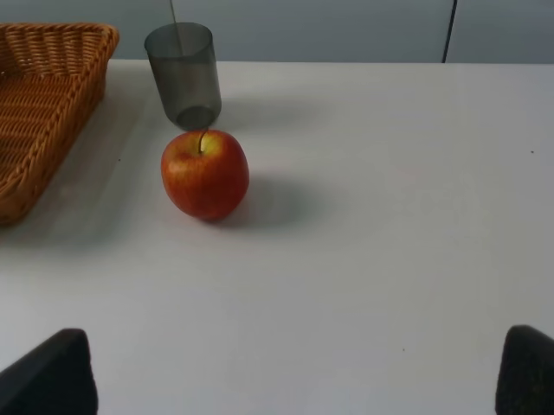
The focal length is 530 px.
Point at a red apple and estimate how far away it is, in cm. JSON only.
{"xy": [205, 173], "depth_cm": 45.0}
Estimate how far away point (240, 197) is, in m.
0.48
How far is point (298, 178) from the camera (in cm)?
52.7
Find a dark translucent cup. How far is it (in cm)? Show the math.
Location: (183, 76)
Endpoints: (156, 81), (216, 71)
Span in pixels = √((216 - 156)² + (81 - 71)²) = 61 px
Actual span ≈ 6.2 cm
Depth = focal length × actual span / span in pixels = 530 × 6.2 / 61 = 53.9 cm
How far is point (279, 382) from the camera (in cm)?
38.9
